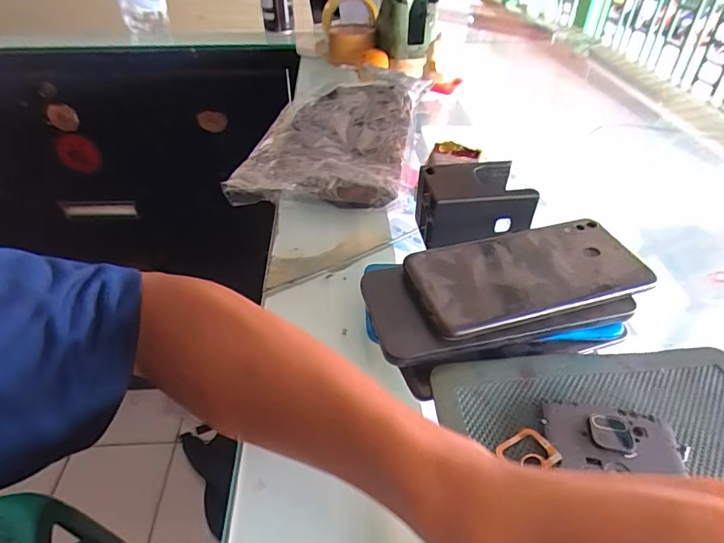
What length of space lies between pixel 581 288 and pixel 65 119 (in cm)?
101.3

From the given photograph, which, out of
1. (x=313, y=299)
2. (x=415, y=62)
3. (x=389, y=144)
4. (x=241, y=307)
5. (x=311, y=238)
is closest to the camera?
(x=241, y=307)

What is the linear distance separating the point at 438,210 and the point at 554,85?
3.522 feet

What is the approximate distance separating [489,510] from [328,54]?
812 millimetres

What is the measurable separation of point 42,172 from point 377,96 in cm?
83.1

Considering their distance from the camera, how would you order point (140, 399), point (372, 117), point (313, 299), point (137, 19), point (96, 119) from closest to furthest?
point (313, 299) < point (372, 117) < point (137, 19) < point (96, 119) < point (140, 399)

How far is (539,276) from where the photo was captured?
0.291m

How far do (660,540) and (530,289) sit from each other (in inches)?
7.43

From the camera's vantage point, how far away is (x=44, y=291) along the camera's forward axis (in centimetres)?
24.5

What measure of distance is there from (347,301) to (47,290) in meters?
0.181

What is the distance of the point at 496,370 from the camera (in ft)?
0.897

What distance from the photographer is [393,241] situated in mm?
386

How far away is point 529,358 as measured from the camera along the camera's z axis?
279 millimetres

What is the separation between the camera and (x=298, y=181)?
0.409 metres

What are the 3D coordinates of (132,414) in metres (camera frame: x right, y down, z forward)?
(-0.697, 0.435, 1.392)

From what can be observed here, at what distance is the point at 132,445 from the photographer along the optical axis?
4.460ft

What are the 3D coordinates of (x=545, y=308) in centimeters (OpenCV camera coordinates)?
(11.2, 2.2, 27.7)

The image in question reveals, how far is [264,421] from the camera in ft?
0.718

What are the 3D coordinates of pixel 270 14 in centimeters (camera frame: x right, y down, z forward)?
(-18.6, -52.0, 92.5)

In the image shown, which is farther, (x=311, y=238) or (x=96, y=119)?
(x=96, y=119)

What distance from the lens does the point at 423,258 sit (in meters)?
0.302

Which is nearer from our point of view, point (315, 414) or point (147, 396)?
point (315, 414)

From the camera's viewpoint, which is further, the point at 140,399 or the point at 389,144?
the point at 140,399
